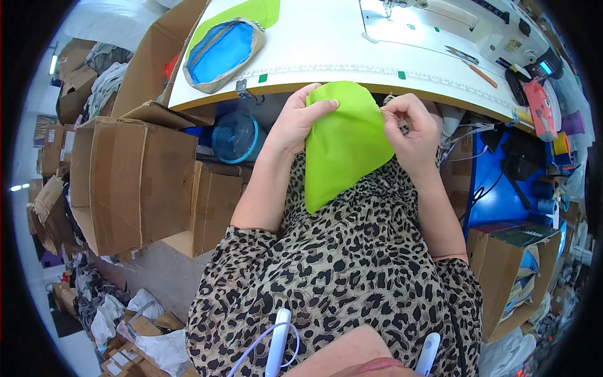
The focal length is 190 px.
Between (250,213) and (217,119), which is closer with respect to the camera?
(250,213)

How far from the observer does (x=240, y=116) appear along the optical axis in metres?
0.869

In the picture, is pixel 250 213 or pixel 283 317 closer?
pixel 283 317

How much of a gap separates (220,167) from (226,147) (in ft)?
0.950

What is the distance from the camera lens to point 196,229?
66.0cm

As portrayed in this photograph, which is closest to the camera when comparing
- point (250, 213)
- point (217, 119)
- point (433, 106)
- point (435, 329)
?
point (435, 329)

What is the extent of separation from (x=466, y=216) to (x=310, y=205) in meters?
0.487

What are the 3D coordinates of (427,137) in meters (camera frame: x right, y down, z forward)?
(0.138, -0.060, 0.186)

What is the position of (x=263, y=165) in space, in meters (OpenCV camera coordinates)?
(-0.065, -0.035, 0.279)

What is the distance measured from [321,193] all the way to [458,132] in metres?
0.593

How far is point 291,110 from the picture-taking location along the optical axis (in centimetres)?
23.7

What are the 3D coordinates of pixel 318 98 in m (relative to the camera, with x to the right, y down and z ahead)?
(0.015, -0.124, 0.246)

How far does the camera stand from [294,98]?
0.248 m

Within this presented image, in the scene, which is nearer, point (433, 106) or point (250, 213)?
point (250, 213)

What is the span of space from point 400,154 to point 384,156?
0.282ft

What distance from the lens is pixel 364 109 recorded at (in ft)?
0.784

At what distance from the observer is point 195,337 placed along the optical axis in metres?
0.143

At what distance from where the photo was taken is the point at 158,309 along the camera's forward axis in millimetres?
1338

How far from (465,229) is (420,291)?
0.426 m

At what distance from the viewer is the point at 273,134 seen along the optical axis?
250 millimetres

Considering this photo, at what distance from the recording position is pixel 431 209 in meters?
0.245

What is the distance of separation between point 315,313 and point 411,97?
267mm

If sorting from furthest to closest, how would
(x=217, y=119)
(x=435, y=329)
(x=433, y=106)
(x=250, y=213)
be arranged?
(x=217, y=119), (x=433, y=106), (x=250, y=213), (x=435, y=329)
